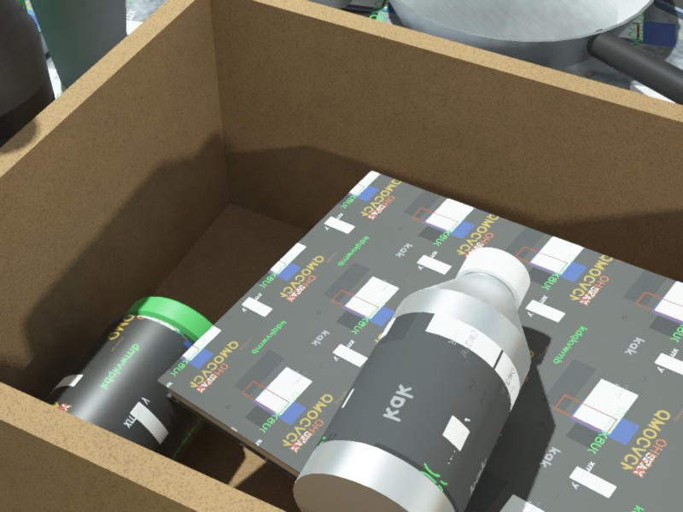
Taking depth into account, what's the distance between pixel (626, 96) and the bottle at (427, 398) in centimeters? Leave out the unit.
22.2

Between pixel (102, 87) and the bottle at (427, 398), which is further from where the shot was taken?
pixel (102, 87)

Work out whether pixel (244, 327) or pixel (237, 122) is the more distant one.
pixel (237, 122)

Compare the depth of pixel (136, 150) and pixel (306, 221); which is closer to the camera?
pixel (136, 150)

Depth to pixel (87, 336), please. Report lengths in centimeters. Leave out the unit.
58.6

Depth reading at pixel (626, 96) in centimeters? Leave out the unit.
51.3

